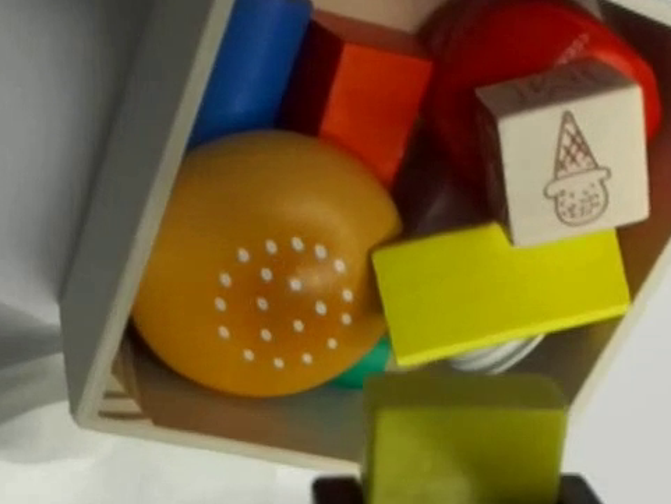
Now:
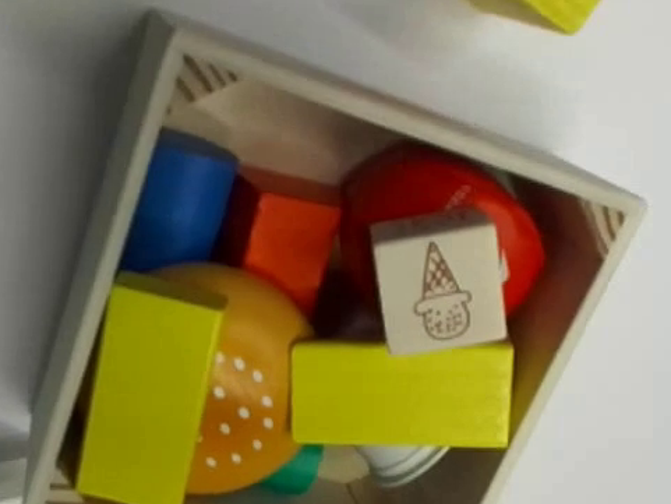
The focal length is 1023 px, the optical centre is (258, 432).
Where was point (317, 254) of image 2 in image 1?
[403, 119]
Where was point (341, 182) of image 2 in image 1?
[419, 28]
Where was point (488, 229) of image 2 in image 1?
[633, 93]
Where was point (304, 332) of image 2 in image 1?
[388, 213]
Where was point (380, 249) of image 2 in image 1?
[506, 120]
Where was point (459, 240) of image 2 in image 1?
[599, 108]
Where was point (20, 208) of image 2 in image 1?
[46, 62]
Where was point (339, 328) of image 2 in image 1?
[423, 206]
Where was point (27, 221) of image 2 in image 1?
[54, 77]
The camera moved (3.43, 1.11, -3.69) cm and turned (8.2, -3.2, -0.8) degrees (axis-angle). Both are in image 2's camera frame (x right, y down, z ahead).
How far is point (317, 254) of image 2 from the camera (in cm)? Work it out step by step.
Same point in image 1: (403, 119)
Lens distortion: small
With the camera's turn undone = (403, 119) rotated by (-8.2, 3.2, 0.8) degrees = (459, 274)
Parallax in x = 459 - 317 = 142 px
Pixels from centre = 459 - 258 = 201 px
Depth = (focal length * move right - pixels from centre * move ahead) / parallax = (1023 * 3.43 - 201 * (-3.69)) / 142 = (3508.89 - (-741.69)) / 142 = 4250.58 / 142 = 29.9 cm
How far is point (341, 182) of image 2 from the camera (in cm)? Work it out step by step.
Same point in image 1: (419, 28)
Lens distortion: small
With the camera's turn undone = (419, 28) rotated by (-8.2, 3.2, 0.8) degrees = (474, 189)
Parallax in x = 474 - 341 = 133 px
Pixels from centre = 474 - 258 = 216 px
Depth = (focal length * move right - pixels from centre * move ahead) / parallax = (1023 * 3.43 - 216 * (-3.69)) / 133 = (3508.89 - (-797.04)) / 133 = 4305.93 / 133 = 32.4 cm
